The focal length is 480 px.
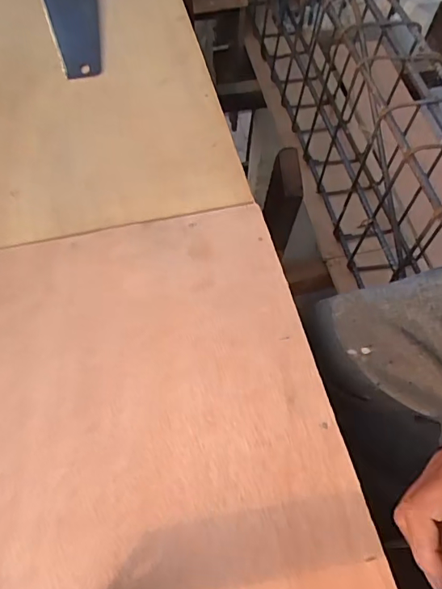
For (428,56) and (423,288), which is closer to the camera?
(423,288)

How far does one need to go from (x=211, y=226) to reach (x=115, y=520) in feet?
0.95

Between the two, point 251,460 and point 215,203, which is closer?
point 251,460

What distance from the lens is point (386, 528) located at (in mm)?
580

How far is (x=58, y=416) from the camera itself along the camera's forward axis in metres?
0.41

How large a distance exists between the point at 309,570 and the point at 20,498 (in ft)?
0.74

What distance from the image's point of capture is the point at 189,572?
1.184 ft

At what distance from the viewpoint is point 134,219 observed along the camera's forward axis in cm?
51.4

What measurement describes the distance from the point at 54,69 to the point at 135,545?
58.5 centimetres

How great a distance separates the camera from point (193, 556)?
366 mm

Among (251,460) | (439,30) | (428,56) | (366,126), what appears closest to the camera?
(251,460)

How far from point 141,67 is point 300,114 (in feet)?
2.35

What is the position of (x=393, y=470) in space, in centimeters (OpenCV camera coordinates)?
(20.4, 20.7, 58.6)

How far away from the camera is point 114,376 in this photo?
42.9 cm

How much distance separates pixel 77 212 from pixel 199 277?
0.538 ft

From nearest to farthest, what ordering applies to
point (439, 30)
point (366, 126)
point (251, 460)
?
point (251, 460)
point (366, 126)
point (439, 30)

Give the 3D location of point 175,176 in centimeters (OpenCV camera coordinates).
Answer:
(-5.3, -13.8, 55.6)

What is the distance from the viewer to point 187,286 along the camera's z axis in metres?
0.47

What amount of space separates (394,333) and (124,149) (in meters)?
0.38

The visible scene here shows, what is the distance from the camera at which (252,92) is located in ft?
4.43

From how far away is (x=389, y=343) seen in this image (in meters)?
0.46

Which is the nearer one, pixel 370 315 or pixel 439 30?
pixel 370 315

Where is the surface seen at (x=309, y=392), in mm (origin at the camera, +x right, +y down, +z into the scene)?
(76, 84, 425)
